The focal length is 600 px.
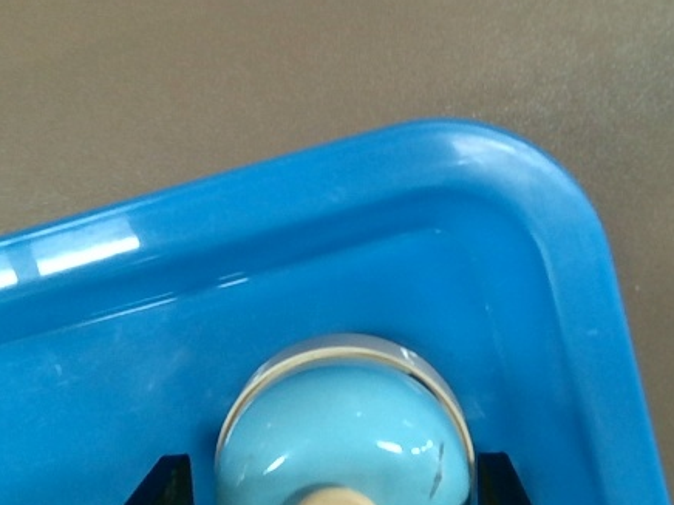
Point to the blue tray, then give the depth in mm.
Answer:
[337, 169], 121 mm

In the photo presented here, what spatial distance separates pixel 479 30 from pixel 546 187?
0.174 ft

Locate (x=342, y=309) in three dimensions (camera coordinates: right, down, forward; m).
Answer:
(0.002, 0.015, 0.154)

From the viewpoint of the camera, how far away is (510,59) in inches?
5.85

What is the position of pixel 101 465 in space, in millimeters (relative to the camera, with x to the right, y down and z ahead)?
(-63, 57, 163)

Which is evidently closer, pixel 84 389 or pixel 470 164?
pixel 470 164

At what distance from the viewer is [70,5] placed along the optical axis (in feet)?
0.511

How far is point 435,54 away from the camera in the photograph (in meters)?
0.150

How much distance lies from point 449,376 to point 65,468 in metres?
0.106

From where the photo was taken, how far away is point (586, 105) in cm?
14.8

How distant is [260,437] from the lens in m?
0.128

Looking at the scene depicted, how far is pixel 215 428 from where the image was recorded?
0.160m

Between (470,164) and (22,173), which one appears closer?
(470,164)

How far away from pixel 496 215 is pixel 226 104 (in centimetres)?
7.5

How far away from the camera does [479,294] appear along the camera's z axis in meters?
0.151

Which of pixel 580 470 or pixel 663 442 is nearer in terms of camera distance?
pixel 580 470

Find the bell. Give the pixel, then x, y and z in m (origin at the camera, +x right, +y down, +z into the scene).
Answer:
(337,493), at (0.000, 0.048, 0.118)

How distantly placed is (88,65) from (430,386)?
4.64 inches

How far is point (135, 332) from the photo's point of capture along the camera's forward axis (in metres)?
0.159
